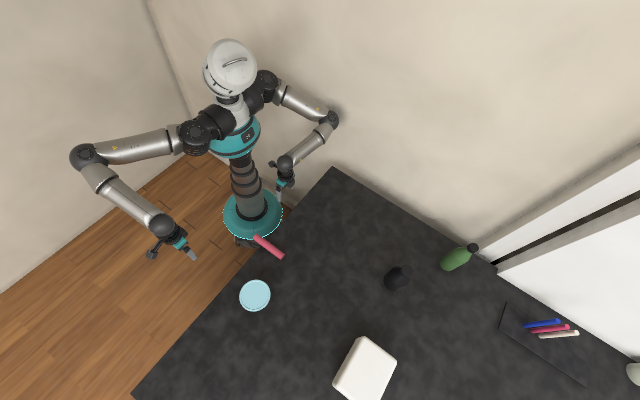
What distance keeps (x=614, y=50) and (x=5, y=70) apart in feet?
6.77

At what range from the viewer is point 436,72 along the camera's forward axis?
0.85 metres

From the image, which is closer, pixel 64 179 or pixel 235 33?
pixel 235 33

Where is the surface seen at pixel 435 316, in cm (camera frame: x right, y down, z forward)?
(42.9, 43.3, 103.0)

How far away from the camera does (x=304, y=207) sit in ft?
3.95

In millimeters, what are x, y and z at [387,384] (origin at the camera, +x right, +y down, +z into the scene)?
(221, 604, 907)

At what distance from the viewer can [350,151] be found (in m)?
1.34

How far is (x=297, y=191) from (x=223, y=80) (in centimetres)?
126.2

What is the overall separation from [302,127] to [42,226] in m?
1.68

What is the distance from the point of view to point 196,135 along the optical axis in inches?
35.29

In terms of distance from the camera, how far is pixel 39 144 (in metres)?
1.42

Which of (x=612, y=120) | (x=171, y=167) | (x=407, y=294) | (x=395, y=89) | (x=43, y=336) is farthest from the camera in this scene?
(x=171, y=167)

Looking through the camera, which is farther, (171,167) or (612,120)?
(171,167)

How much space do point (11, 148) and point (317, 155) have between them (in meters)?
1.48

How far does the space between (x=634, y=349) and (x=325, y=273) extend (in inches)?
44.38

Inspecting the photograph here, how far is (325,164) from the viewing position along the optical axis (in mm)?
1543

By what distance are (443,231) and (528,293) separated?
1.317 ft

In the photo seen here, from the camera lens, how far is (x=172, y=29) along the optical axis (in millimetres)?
1501

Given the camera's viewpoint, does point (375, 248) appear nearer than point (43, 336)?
Yes

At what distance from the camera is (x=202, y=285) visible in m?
1.82

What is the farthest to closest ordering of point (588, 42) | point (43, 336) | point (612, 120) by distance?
point (43, 336)
point (612, 120)
point (588, 42)

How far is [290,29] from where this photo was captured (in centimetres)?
105.4

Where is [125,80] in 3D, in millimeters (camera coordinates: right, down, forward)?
(-1123, -690, 1600)
